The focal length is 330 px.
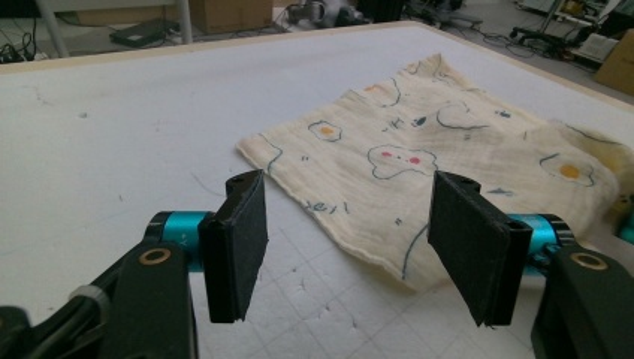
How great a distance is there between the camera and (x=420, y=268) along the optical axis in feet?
0.577

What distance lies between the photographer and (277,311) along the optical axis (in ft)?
0.485

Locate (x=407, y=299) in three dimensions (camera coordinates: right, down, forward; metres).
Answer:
(0.045, 0.060, 0.161)

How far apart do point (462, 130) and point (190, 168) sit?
0.214 metres

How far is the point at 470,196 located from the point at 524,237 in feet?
0.061

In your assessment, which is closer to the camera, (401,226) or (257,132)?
(401,226)

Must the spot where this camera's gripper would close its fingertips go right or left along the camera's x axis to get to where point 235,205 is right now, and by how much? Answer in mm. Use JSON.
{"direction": "left", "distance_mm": 29}

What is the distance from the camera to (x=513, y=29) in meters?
3.137

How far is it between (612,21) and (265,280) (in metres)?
3.723

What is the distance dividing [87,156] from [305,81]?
0.204 metres

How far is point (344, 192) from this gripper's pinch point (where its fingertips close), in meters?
0.101

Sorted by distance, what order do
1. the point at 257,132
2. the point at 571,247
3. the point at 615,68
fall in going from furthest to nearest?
the point at 615,68 > the point at 257,132 > the point at 571,247

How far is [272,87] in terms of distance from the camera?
12.35 inches

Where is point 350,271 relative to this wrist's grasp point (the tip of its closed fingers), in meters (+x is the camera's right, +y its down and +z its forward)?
(0.008, 0.041, 0.056)

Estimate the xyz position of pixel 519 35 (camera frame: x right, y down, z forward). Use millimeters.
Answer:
(1952, -1393, 3107)

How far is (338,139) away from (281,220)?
0.319ft

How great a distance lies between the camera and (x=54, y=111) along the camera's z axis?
0.243m

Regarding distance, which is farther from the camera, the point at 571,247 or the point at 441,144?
the point at 441,144

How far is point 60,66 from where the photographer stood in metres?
0.296

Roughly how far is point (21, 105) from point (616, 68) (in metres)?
3.297

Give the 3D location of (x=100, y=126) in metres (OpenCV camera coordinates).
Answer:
(-0.159, -0.039, 0.236)

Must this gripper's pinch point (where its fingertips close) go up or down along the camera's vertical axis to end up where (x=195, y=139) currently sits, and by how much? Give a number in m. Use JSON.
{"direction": "up", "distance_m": 0.036}

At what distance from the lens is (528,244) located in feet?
0.220

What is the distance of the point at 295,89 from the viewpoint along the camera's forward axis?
1.042ft

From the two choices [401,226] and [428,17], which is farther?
[428,17]

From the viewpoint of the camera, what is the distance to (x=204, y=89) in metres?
0.296

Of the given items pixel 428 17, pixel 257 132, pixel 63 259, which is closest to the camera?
pixel 63 259
